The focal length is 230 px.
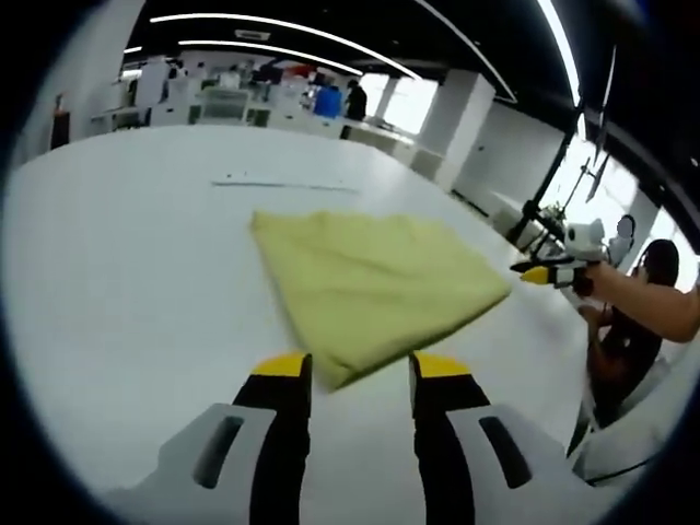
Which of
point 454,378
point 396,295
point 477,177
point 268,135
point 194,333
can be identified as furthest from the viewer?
point 477,177

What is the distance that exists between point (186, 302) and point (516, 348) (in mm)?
355

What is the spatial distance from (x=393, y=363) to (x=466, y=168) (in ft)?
16.885

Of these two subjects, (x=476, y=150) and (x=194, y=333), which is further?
(x=476, y=150)

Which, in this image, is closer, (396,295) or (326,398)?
(326,398)

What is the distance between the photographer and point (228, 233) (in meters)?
0.225

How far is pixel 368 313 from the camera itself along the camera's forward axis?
19.5cm

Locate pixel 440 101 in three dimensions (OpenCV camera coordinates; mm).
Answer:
(1483, -2905, 3368)

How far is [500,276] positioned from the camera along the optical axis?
0.355 m

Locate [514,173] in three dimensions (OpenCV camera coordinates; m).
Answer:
(2.994, -1.662, 3.544)

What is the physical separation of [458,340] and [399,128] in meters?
5.428

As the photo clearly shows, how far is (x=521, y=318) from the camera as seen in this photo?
0.287m

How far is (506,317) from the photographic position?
276 mm

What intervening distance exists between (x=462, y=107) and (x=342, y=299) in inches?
168.13

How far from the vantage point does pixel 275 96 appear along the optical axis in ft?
5.463

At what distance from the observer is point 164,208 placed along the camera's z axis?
214 millimetres

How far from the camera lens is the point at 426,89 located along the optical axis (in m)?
4.166

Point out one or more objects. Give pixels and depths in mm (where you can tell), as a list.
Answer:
- white table (109, 284)
- person (640, 317)
- yellow garment (372, 279): 237 mm
